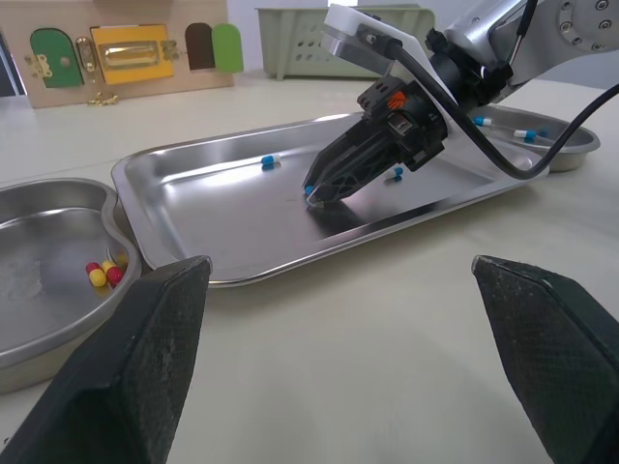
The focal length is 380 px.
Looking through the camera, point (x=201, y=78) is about 66 cm away.
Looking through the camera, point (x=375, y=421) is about 14 cm away.
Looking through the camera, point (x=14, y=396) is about 15 cm away.
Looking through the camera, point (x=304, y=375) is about 16 cm away.
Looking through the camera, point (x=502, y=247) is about 24 cm away.
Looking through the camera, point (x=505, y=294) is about 9 cm away.
